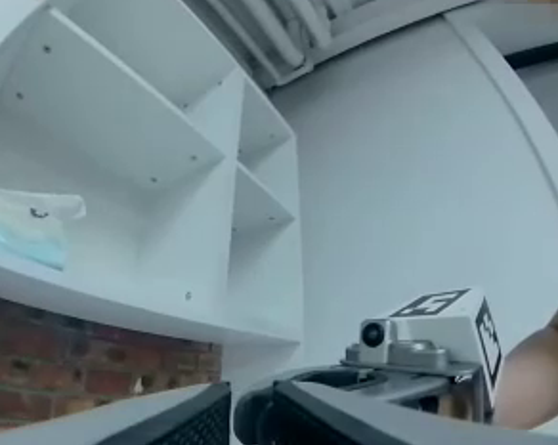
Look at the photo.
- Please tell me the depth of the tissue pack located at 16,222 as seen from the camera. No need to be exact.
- 0.23 meters
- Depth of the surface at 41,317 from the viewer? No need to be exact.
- 0.42 meters
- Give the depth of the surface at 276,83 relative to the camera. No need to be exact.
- 1.45 meters
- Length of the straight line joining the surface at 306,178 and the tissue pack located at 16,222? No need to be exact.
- 1.13 meters
